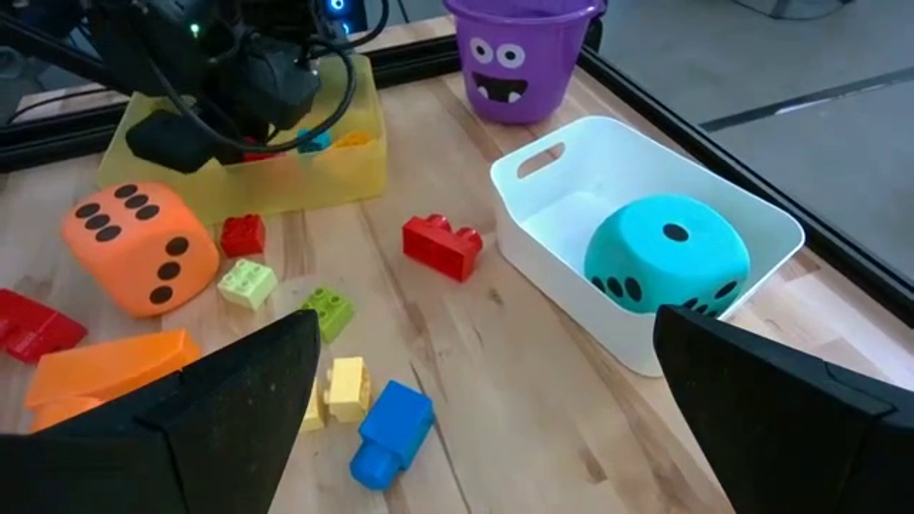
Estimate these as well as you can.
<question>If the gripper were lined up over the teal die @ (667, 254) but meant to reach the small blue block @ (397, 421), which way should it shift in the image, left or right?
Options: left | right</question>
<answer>left</answer>
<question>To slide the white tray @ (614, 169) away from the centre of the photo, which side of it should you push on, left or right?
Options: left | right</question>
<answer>left</answer>
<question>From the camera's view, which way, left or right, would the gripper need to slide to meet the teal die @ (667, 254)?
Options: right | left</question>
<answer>right</answer>
